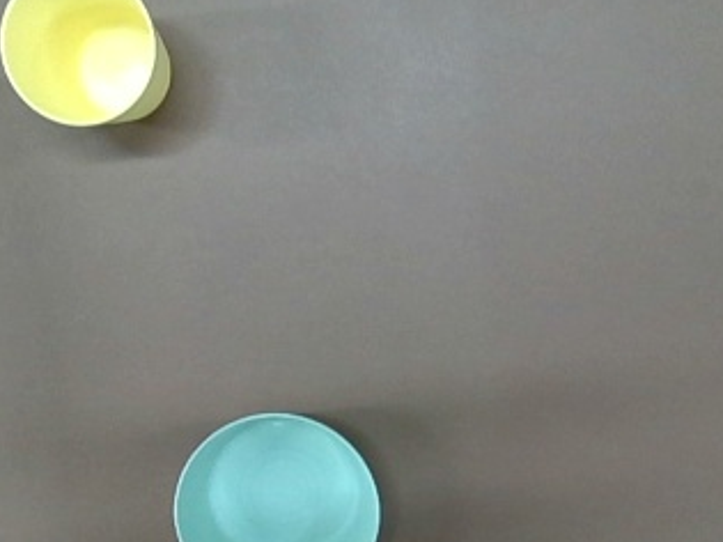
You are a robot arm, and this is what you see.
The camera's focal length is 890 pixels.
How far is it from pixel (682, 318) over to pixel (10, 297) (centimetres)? around 41.1 centimetres
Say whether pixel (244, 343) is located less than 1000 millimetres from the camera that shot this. yes
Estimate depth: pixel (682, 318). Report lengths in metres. around 0.541 metres
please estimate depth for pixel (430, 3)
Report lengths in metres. around 0.526 metres
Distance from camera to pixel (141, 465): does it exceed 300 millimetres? yes
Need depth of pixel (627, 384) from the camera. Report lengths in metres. around 0.545 metres
